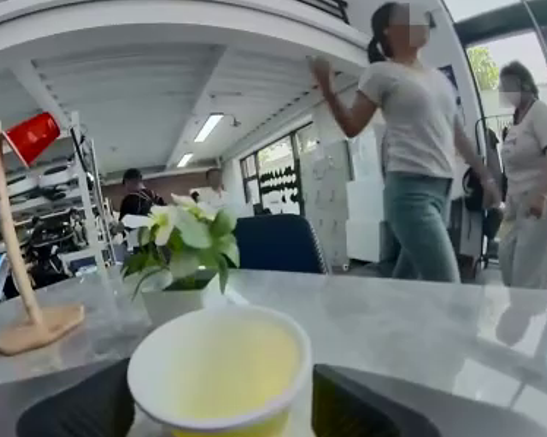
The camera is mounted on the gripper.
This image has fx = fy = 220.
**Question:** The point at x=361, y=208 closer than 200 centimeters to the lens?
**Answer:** No.

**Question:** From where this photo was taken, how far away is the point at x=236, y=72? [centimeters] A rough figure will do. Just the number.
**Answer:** 267

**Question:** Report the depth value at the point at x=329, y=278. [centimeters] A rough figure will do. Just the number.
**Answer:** 35

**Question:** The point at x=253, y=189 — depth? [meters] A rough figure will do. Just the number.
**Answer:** 5.56

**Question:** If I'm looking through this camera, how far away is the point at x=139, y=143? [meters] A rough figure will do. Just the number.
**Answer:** 3.99

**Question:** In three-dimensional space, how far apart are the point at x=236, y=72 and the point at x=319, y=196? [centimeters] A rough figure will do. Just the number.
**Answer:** 207

